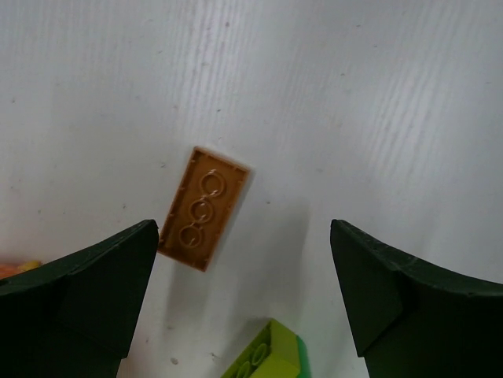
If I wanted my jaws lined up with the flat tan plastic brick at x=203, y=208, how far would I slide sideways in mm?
left: 23 mm
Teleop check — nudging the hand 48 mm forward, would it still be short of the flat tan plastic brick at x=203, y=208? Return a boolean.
false
